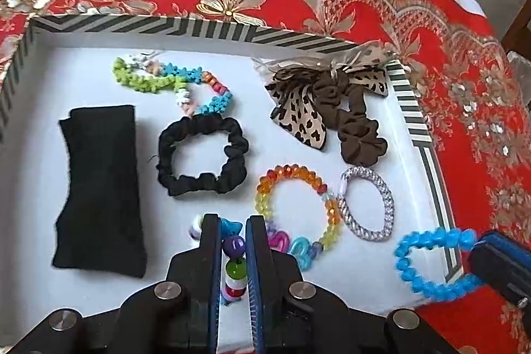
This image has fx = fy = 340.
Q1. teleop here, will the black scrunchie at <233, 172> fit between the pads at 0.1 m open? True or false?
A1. True

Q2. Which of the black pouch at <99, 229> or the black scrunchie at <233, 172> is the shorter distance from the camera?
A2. The black pouch

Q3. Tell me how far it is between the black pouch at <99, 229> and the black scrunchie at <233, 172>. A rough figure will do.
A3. Approx. 0.09 m

